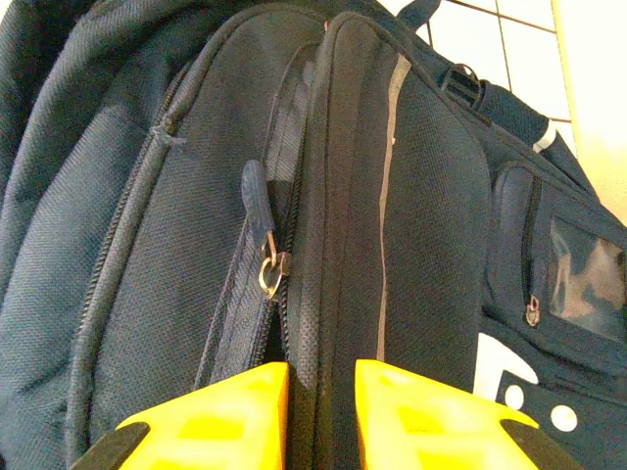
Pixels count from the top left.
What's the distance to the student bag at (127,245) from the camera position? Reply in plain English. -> 10.7 cm, roughly.
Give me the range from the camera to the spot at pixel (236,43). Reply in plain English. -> I'd say 14.4 cm.
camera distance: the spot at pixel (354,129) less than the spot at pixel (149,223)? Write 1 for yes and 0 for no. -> 0
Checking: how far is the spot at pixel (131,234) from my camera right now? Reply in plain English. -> Depth: 10.8 cm.
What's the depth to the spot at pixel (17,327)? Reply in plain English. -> 10.3 cm or so.
